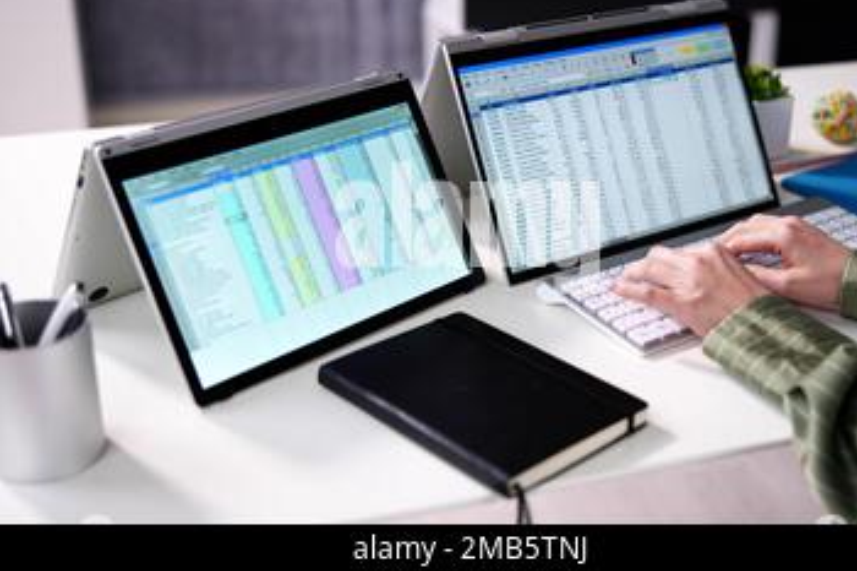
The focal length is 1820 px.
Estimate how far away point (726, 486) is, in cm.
176.8
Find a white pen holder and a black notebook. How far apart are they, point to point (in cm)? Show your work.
White pen holder: at (40, 400), depth: about 104.6 cm
Black notebook: at (486, 400), depth: about 112.4 cm
Offset across the image: about 25.7 cm
Depth offset = 112.4 - 104.6 = 7.8 cm
Distance = sqrt(offset across the image^2 + depth offset^2) = sqrt(25.7^2 + 7.8^2) = 26.9 cm
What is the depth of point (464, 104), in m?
1.279
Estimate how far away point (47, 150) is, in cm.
157.4
